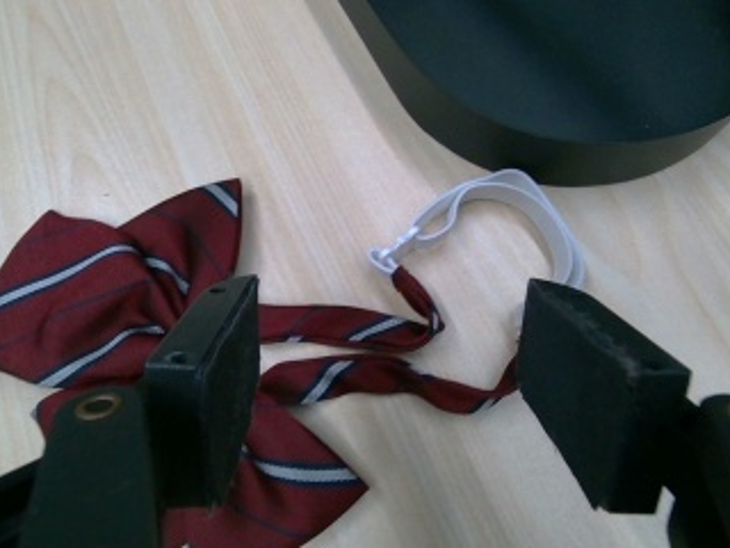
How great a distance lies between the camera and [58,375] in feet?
0.51

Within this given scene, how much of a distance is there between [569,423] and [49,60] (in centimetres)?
25.2

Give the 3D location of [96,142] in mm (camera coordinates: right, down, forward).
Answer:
(-113, -55, 203)

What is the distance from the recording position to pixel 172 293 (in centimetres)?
17.0

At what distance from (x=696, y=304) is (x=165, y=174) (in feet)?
0.67

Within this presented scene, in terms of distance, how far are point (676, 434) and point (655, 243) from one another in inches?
5.39

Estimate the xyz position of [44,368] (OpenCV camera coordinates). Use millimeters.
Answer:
(-106, 31, 157)

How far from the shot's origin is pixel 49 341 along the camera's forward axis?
160mm

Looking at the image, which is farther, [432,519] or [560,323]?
[432,519]

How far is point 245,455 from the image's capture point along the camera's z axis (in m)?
0.16

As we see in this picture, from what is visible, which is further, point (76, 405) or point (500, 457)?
point (500, 457)

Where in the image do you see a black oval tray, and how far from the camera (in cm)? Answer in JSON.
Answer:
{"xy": [544, 156], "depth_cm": 17.6}

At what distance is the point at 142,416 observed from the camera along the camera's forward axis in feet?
0.21

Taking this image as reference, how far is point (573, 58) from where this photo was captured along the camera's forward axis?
0.21 metres

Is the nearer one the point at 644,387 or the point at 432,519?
the point at 644,387

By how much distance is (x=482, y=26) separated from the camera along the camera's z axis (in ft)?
0.69

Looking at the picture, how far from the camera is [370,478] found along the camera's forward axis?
0.531 ft

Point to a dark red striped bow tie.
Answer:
(110,293)

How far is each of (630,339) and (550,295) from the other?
0.02 metres
